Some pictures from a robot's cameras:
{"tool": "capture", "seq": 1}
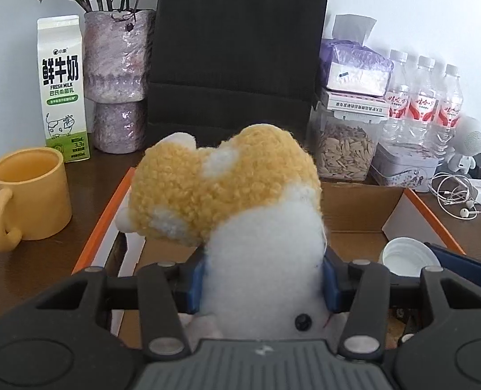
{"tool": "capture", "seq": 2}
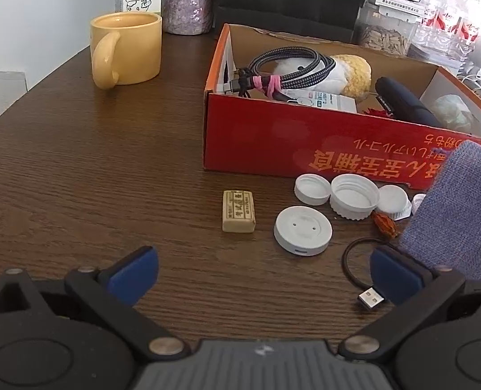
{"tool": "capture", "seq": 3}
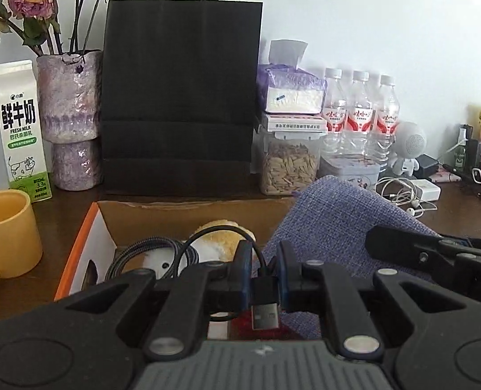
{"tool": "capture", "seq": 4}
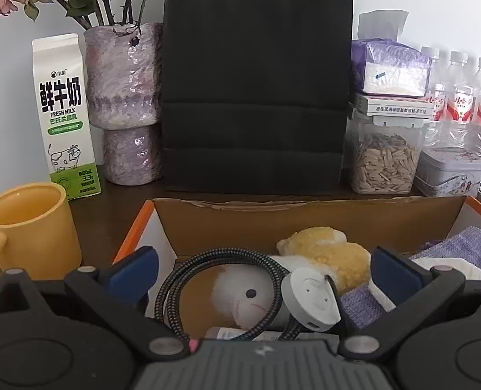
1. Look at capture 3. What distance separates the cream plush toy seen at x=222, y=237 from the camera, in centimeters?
33.2 cm
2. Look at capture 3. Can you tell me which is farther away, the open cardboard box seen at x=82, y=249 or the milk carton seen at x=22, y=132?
the milk carton
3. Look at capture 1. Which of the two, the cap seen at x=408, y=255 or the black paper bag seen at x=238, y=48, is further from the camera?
the black paper bag
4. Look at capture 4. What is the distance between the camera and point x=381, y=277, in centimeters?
12.1 cm
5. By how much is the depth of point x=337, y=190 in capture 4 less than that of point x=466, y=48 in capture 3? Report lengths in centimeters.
14.3 cm
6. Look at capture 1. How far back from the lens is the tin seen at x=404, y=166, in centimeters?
50.6 cm
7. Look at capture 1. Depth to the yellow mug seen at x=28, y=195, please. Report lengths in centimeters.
30.4 cm
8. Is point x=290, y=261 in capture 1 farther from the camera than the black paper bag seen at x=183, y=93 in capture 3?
nope
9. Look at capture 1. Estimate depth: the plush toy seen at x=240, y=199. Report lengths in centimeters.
13.1 cm
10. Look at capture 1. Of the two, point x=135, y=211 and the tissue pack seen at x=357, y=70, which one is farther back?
the tissue pack seen at x=357, y=70
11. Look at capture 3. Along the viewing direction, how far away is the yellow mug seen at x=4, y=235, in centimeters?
30.7 cm
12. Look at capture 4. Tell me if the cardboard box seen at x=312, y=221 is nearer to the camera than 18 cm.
nope
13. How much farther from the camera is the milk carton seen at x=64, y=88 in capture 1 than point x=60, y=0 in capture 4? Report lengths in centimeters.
7.9 cm
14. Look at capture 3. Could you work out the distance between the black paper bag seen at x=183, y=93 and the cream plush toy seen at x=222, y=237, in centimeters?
28.0 cm
